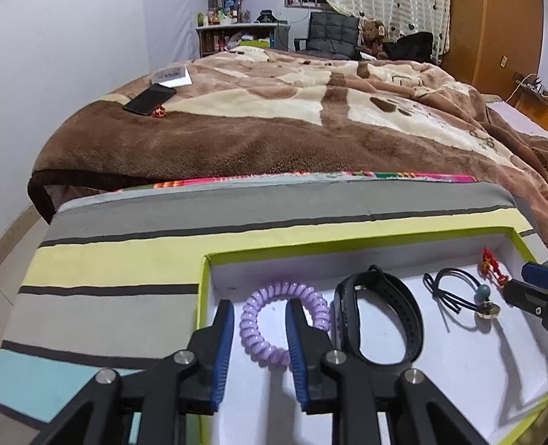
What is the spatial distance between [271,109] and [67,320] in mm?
556

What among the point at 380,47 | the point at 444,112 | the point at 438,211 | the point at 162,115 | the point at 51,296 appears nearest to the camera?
the point at 51,296

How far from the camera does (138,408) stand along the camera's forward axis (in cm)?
5.7

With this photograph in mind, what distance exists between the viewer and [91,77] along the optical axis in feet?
3.37

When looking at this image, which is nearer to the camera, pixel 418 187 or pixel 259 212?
pixel 259 212

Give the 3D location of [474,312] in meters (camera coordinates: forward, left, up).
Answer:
(0.145, -0.151, -0.063)

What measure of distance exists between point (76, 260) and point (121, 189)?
1.041ft

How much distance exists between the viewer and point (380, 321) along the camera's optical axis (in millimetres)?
144

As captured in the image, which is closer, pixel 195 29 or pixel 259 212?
pixel 259 212

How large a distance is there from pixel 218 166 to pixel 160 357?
328mm

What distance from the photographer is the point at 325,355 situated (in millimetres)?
76

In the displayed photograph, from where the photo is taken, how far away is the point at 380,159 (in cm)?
44.9

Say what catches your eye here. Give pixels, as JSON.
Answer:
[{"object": "purple coil bracelet", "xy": [284, 322]}]

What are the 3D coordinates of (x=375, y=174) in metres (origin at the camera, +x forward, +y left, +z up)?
(0.275, -0.113, 0.055)

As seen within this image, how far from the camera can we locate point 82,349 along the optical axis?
11.6 cm

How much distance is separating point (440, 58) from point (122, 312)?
2687 millimetres

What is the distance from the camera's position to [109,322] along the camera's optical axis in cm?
13.3

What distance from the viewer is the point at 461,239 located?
170mm
